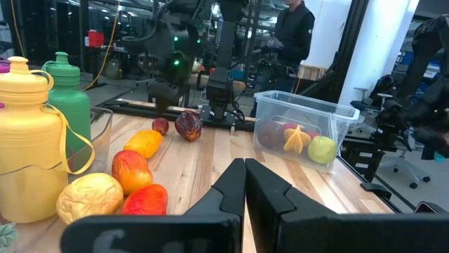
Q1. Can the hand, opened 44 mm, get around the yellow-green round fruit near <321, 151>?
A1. No.

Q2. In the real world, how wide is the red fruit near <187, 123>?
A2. About 84 mm.

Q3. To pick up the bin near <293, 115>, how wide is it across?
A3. About 217 mm.

